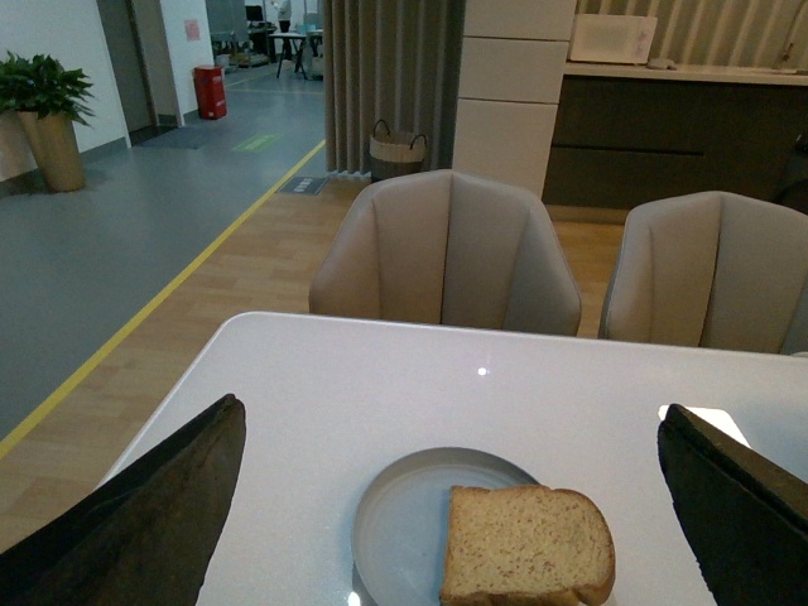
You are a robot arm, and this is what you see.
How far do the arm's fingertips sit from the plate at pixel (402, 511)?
42.8 cm

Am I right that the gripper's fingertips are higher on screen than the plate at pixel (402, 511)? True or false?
true

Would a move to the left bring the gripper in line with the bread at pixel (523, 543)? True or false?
false

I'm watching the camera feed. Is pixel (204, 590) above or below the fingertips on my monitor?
below

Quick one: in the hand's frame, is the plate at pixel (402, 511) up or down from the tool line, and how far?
down: 34.7 cm

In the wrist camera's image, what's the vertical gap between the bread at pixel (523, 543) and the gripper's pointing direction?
down: 31.8 cm

